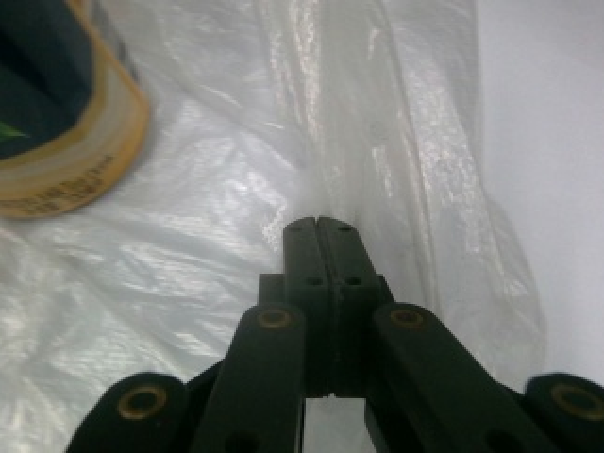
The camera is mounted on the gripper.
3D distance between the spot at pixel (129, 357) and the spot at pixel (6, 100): 5.7 cm.
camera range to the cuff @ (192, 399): Cuff not visible.
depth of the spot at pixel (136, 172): 10.2 cm.
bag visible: Yes.
